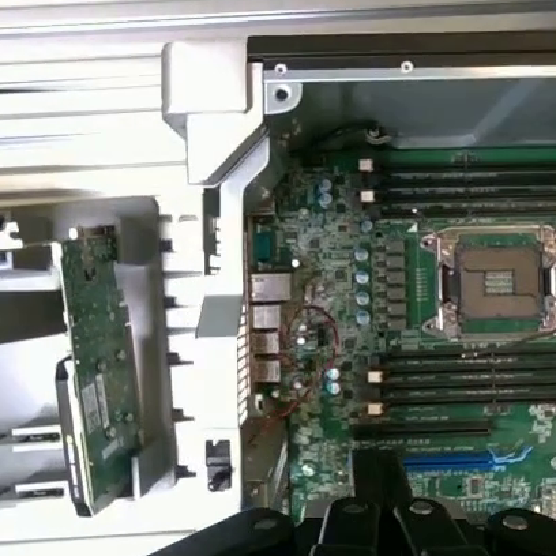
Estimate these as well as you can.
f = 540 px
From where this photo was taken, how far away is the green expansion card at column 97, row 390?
It's roughly 0.307 m from the lens.
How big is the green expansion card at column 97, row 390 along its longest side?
Roughly 0.161 m.
